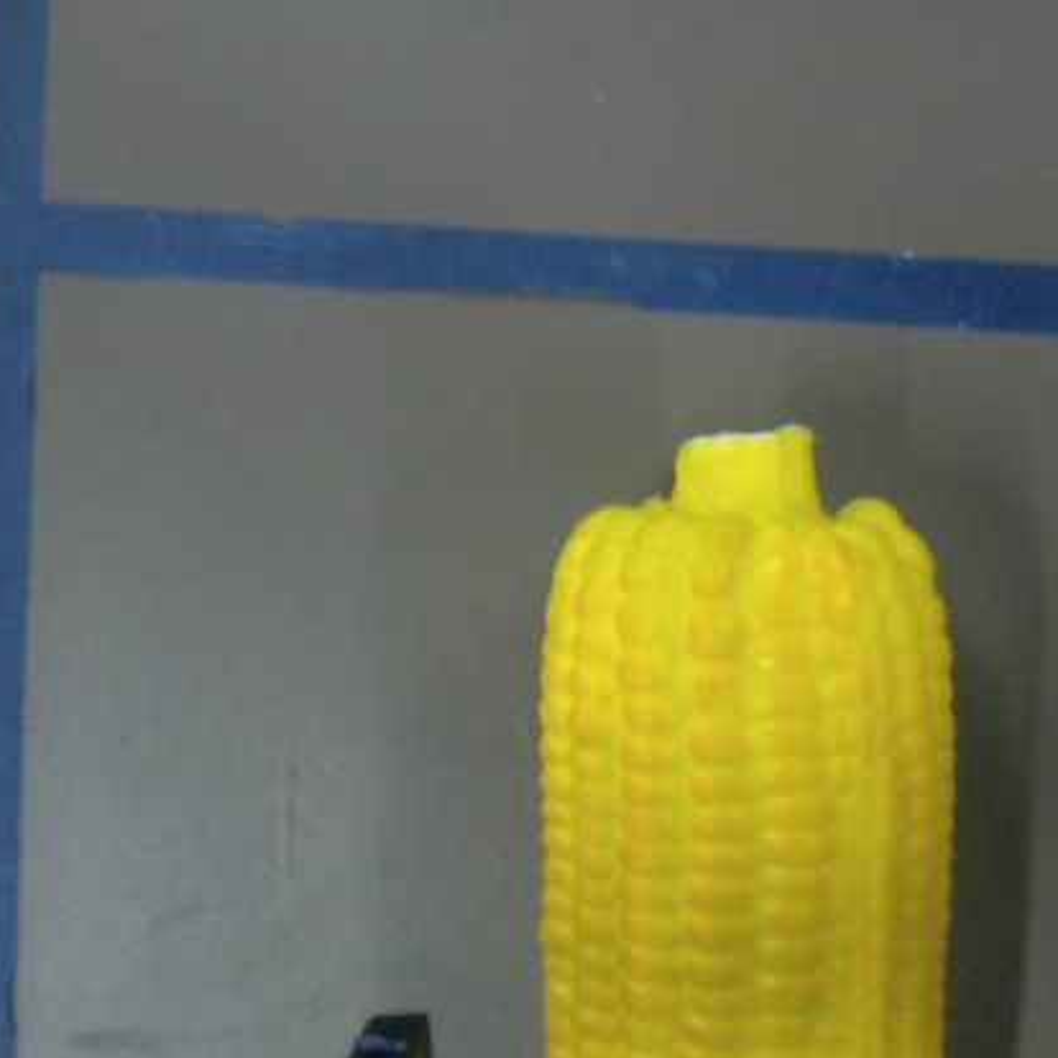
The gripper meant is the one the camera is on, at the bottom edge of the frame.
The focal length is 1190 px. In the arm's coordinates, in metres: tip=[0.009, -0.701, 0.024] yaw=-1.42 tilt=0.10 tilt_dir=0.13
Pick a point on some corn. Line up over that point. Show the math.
Corn: pixel (750, 729)
Spot straight below the gripper: (765, 1044)
Error right in the image: about -0.002 m
Error up in the image: about 0.046 m
Image right, in the arm's axes = (cos(yaw), sin(yaw)) = (cos(-1.42), sin(-1.42)) = (0.150, -0.989)
Image up, in the arm's axes = (-sin(yaw), cos(yaw)) = (0.989, 0.150)
Move = error right * image right + error up * image up = -0.002 * (0.150, -0.989) + 0.046 * (0.989, 0.150) = (0.045, 0.009) m
Target = tip + move = (0.009, -0.701) + (0.045, 0.009) = (0.054, -0.692) m
Length of the move = sqrt(0.045^2 + 0.009^2) = 0.046 m
Lined up already (within 0.02 m)? 0.046 >= 0.02, so no
